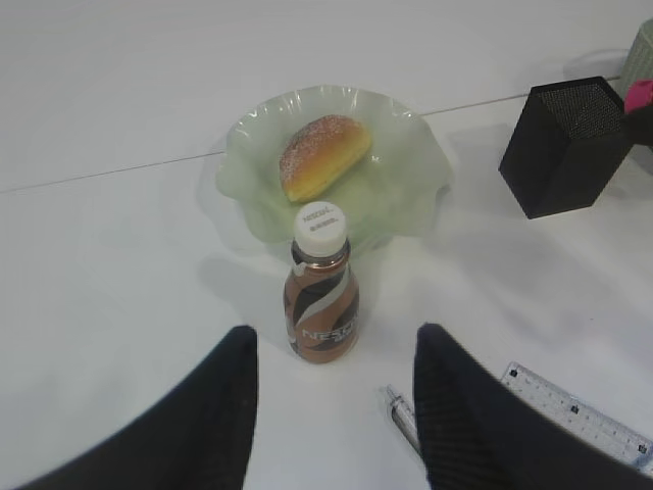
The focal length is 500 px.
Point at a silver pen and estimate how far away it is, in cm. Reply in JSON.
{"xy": [400, 410], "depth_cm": 38.7}
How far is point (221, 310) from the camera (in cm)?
44.4
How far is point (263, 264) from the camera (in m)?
0.472
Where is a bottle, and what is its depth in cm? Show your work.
Location: (320, 291)
Endpoints: (286, 282), (356, 282)
Apparent span = 356 − 286 = 70 px
Actual span ≈ 4.9 cm
Distance from the camera = focal length × actual span ÷ apparent span = 500 × 4.9 ÷ 70 = 35.0 cm
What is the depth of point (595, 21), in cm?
70.6
